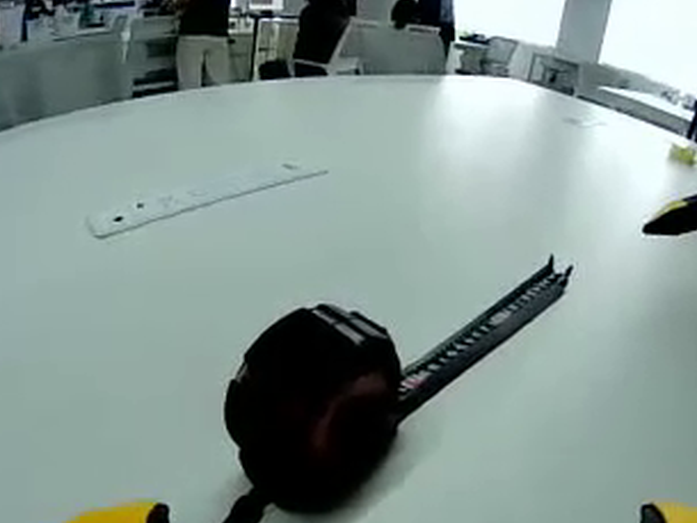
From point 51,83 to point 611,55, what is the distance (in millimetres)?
5551

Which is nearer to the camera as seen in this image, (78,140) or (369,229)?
(369,229)

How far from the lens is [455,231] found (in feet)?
1.57

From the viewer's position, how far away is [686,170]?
0.94 meters

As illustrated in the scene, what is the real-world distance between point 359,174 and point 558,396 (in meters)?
0.40

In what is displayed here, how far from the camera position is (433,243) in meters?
0.45

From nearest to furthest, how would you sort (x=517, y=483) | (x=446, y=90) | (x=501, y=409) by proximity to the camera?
(x=517, y=483) < (x=501, y=409) < (x=446, y=90)

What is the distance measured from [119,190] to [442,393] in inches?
16.90

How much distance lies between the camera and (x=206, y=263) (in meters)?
0.39

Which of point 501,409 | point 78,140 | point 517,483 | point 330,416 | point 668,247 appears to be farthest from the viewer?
point 78,140

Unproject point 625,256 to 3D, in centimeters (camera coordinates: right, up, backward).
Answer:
(30.3, 0.9, -47.3)

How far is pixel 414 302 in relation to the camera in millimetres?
364

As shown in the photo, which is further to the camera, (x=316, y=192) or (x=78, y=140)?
(x=78, y=140)

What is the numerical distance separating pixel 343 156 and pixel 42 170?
435 mm

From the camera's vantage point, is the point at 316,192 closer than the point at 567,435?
No

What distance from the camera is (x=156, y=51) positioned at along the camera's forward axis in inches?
112.99

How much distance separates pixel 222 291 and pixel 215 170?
26.8cm

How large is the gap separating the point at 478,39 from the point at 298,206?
5751 millimetres

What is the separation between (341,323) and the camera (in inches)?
8.15

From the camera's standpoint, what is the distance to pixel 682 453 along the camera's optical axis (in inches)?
9.18

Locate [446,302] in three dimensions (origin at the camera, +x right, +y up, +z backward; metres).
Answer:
(0.076, -0.032, -0.368)

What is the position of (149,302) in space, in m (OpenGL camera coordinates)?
(-0.149, -0.028, -0.338)

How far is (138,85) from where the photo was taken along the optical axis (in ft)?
9.76
